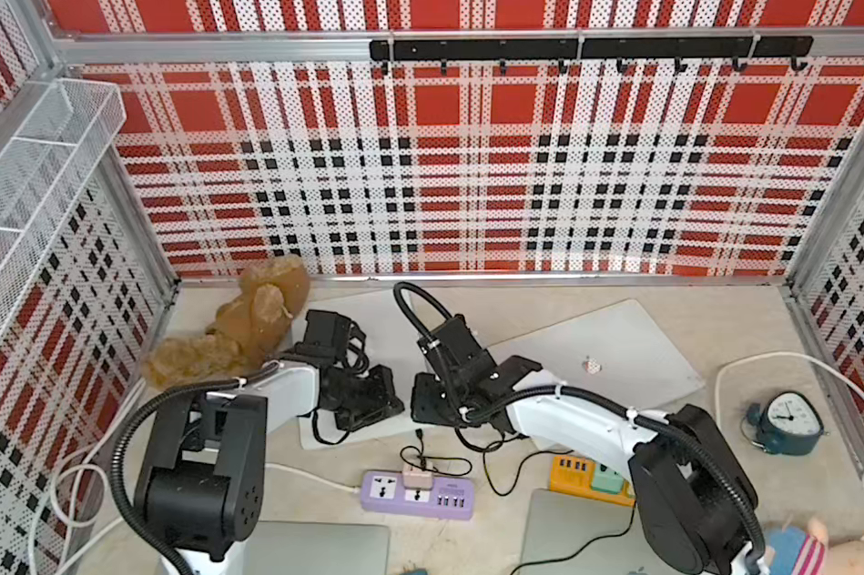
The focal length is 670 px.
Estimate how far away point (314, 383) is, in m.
0.772
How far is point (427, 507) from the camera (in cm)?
92.3
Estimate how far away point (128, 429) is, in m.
0.532
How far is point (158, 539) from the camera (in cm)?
56.1
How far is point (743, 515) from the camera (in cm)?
59.8
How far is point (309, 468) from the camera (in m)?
0.990
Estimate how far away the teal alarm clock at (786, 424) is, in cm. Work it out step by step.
Endpoints: (757, 440), (815, 407)
Physical size ~ 9.9 cm
Size in pixels = sqrt((815 - 757)**2 + (440 - 407)**2) = 67 px
Depth = focal length * physical size / size in pixels = 670 * 9.9 / 67 = 99.0 cm
